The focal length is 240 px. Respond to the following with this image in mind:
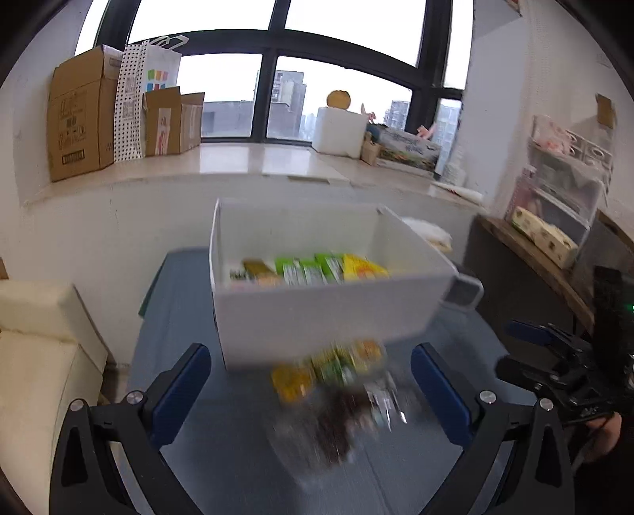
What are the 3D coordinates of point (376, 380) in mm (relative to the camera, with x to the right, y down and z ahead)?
(76, 127, 264)

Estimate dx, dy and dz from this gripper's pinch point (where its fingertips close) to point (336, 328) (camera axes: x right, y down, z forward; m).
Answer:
(0.025, 0.023, 0.125)

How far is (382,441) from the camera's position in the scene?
20.2cm

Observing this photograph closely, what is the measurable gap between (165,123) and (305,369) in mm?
734

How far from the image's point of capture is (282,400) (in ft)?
0.753

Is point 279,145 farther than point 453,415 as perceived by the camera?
Yes

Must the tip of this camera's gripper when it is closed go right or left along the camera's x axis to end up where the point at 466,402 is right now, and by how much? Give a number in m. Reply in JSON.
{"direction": "right", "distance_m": 0.052}

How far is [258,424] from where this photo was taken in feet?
0.667

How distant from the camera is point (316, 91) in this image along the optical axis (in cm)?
81.5

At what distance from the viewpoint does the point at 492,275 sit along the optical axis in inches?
35.04

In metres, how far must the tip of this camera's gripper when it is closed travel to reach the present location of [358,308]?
0.124

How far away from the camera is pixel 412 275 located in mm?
246

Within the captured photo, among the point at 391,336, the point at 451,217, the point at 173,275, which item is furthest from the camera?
the point at 451,217

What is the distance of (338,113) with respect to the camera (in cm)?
71.7

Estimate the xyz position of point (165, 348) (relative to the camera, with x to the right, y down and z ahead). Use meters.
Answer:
(-0.180, 0.090, 0.250)

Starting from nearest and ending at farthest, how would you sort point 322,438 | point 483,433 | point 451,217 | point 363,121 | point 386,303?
point 483,433 < point 322,438 < point 386,303 < point 451,217 < point 363,121

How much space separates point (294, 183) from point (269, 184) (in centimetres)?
5.2

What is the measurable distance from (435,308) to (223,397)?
0.292 metres

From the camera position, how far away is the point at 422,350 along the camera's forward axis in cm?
9.8

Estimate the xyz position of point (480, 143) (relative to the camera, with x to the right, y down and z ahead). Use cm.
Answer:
(61.1, -47.7, 63.6)

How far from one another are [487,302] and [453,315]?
0.894 meters

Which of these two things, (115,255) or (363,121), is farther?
(363,121)

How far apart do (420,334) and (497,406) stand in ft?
1.003

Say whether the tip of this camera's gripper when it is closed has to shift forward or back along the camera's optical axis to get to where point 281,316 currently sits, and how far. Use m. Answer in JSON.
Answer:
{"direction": "forward", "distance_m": 0.088}

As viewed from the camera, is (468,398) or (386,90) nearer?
(468,398)

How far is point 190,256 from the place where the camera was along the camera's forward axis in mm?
411

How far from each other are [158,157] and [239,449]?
73.3 centimetres
